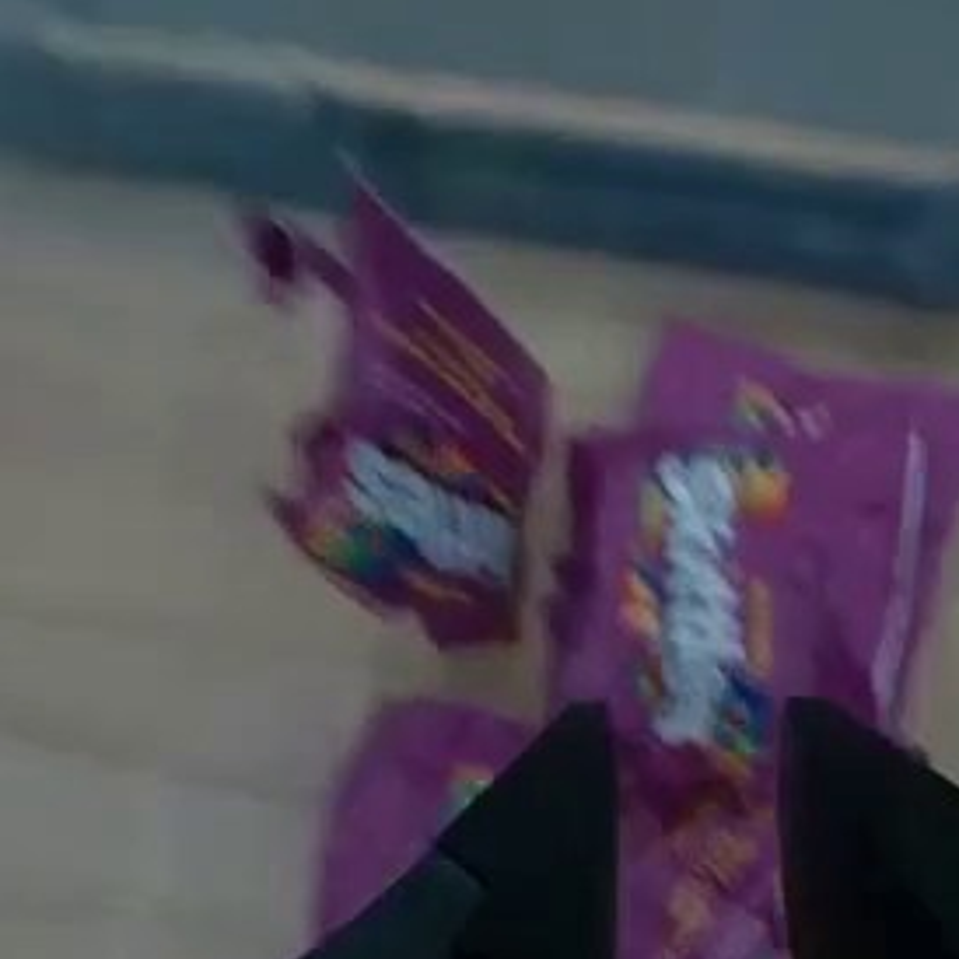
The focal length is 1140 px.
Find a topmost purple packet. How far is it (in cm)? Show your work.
Pixel: (421, 442)
Opposite edges: (393, 216), (425, 627)
Size in the image = sqrt((425 - 393)^2 + (627 - 216)^2) = 412 px
Real size ≈ 6.8 cm
Depth = focal length * real size / size in the image = 1140 * 6.8 / 412 = 18.8 cm
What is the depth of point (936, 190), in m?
0.242
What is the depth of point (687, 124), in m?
0.265
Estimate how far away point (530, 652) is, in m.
0.238
